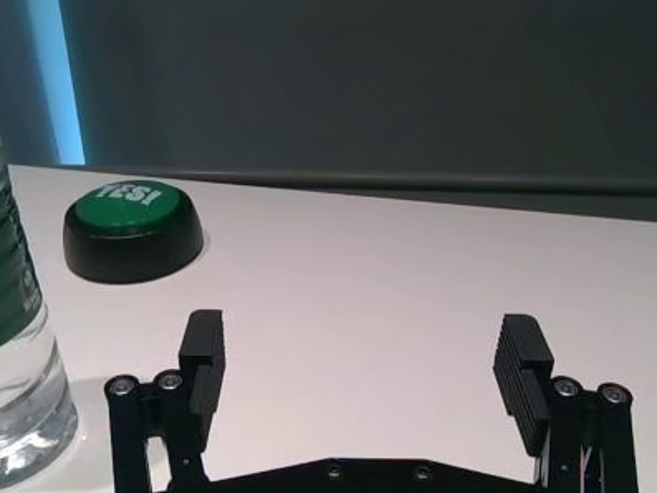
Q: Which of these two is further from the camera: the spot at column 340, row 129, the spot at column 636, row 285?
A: the spot at column 340, row 129
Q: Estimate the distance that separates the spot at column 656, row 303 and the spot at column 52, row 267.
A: ~0.355 meters
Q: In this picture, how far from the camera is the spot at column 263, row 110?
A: ~0.761 meters
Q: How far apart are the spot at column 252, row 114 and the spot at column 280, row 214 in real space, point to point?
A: ~0.343 meters
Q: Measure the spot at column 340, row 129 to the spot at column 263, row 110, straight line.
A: ~0.092 meters
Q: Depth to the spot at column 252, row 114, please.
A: ~0.766 meters
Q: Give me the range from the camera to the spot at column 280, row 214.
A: ~0.455 meters
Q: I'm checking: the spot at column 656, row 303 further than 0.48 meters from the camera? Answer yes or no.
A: no
